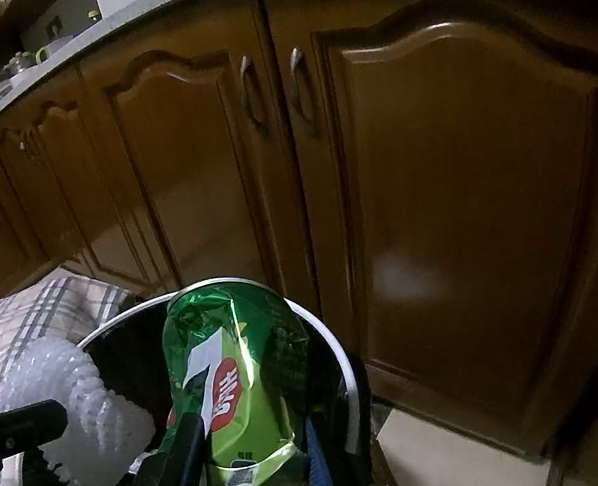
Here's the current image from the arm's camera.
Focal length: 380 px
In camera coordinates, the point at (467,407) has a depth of 56.4 cm.
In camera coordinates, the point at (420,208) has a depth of 45.9 cm.
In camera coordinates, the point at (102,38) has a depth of 53.8 cm.
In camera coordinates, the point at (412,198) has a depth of 45.9 cm.
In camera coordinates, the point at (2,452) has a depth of 8.5 cm.
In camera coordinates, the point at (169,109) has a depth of 57.9 cm.
